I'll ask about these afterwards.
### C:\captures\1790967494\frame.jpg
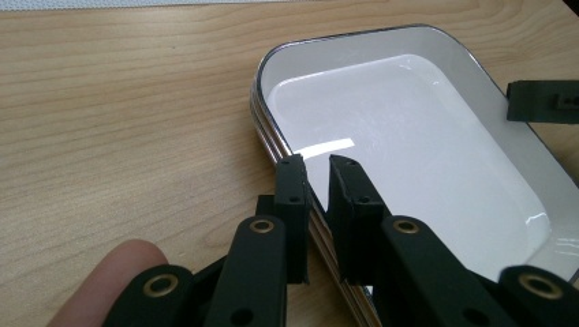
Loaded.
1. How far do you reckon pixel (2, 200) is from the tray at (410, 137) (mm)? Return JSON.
{"result_mm": 185}
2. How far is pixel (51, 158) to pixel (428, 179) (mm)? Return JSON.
{"result_mm": 175}
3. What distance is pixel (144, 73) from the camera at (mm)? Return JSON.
{"result_mm": 141}
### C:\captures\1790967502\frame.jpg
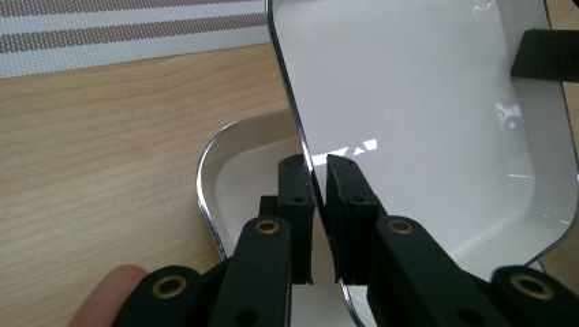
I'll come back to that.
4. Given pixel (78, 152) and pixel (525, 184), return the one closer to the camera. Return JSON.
{"result": "pixel (78, 152)"}
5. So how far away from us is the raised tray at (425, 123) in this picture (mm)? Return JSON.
{"result_mm": 149}
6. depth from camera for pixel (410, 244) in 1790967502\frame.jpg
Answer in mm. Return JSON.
{"result_mm": 64}
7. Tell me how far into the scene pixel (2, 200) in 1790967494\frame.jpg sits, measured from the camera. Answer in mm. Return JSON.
{"result_mm": 101}
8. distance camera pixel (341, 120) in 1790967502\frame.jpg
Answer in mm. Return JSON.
{"result_mm": 122}
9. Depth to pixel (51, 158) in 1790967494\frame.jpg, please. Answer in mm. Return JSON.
{"result_mm": 112}
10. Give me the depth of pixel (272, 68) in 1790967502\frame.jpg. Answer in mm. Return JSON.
{"result_mm": 186}
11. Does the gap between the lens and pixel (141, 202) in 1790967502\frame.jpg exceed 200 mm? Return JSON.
{"result": false}
